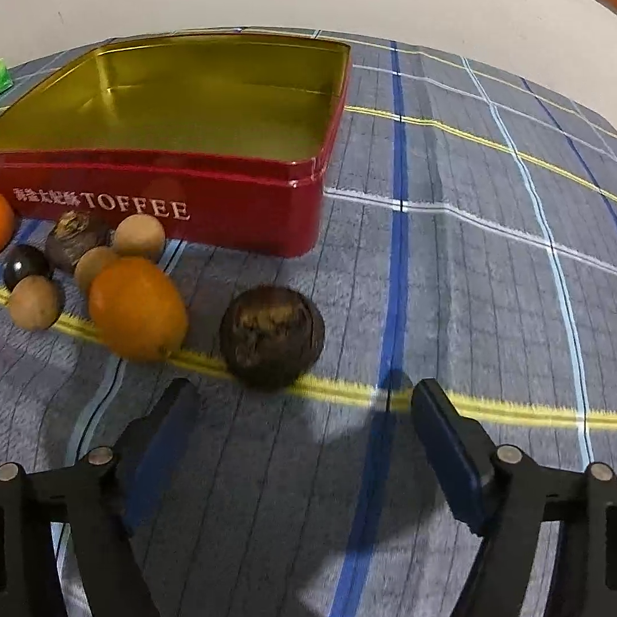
Facing the lens head-on, would the large orange @ <136, 304> be off to your right or left?
right
To bring the shiny dark round fruit @ <24, 260> into the middle of the view after focusing on the large orange @ <136, 304>, should I tell the operator to pan right or left?
left
Suppose a caption reads 'the dark wrinkled fruit @ <273, 330> appears on the right side of the shiny dark round fruit @ <24, 260>'. Is the caption in error?
no
